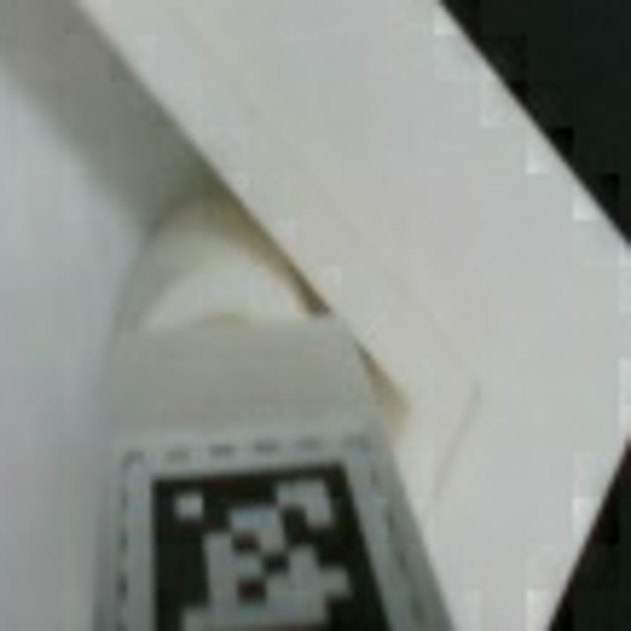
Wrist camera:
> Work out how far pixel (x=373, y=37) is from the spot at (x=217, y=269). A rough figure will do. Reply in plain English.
I'd say 28 mm.
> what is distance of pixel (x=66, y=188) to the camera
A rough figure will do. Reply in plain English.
The depth is 145 mm.
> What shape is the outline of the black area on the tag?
Square or four-sided
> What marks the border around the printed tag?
A dashed dark line runs around it.
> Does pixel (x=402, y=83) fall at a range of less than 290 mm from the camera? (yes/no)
Yes.
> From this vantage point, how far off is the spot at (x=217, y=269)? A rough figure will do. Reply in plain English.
The spot at (x=217, y=269) sits about 127 mm away.
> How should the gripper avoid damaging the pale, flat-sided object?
Approach it slowly and grip it gently, without scraping its edges.
